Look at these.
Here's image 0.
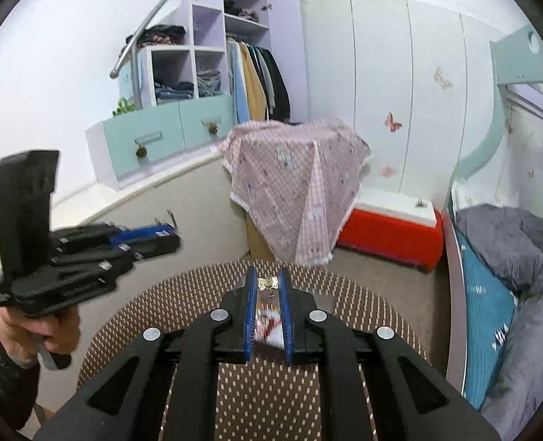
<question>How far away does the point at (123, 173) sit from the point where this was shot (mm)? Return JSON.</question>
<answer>{"result_mm": 724}</answer>
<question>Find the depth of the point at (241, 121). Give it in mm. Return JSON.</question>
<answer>{"result_mm": 1142}</answer>
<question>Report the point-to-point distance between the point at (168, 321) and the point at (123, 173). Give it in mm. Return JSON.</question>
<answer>{"result_mm": 682}</answer>
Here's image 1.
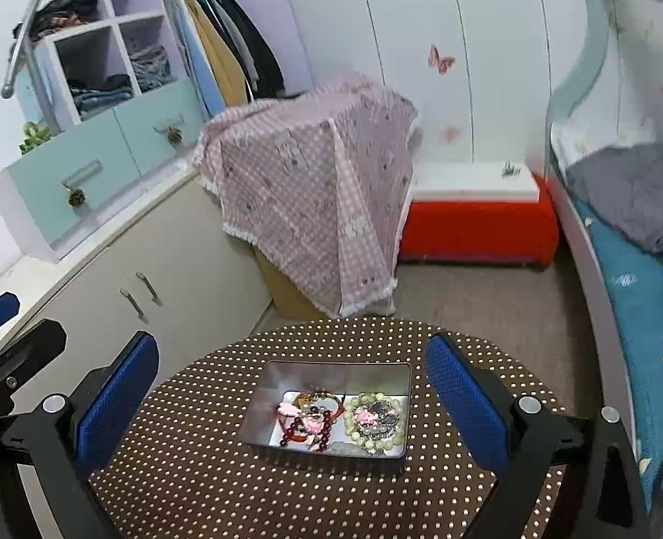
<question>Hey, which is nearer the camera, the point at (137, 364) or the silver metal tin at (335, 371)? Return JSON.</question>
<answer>{"result": "point at (137, 364)"}</answer>
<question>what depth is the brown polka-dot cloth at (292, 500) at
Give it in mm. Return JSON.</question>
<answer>{"result_mm": 264}</answer>
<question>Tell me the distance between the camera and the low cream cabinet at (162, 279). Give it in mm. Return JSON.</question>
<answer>{"result_mm": 878}</answer>
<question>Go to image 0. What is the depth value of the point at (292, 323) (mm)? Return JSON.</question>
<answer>{"result_mm": 75}</answer>
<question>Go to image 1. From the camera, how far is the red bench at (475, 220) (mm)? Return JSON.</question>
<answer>{"result_mm": 1267}</answer>
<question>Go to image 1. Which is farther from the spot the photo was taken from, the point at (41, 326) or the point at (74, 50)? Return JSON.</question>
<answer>{"result": "point at (74, 50)"}</answer>
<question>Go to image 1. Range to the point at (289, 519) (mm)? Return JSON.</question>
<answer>{"result_mm": 249}</answer>
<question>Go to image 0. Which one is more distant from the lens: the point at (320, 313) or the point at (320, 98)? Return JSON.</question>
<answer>{"result": "point at (320, 98)"}</answer>
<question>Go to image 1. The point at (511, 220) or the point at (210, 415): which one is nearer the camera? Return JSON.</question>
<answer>{"result": "point at (210, 415)"}</answer>
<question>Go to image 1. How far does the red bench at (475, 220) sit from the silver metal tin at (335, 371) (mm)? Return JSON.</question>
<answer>{"result_mm": 1153}</answer>
